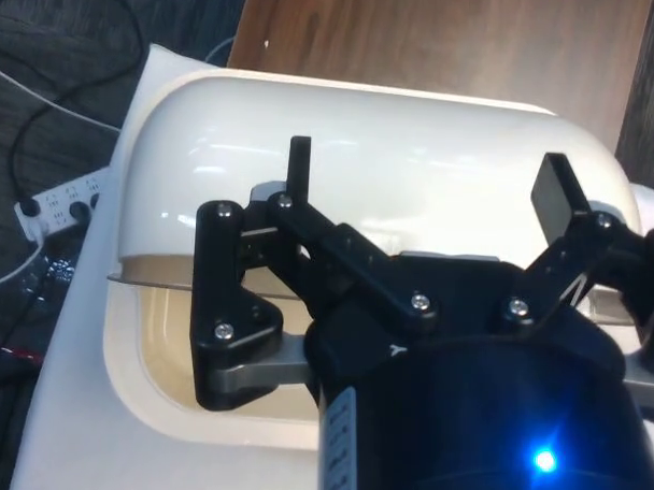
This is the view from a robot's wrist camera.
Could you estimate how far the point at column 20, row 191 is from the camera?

138.5 cm

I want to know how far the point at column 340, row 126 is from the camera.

38.7 cm

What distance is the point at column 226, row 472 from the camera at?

58.1 cm

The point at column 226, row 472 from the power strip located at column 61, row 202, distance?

94.7 cm

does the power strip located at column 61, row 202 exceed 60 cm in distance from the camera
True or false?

True

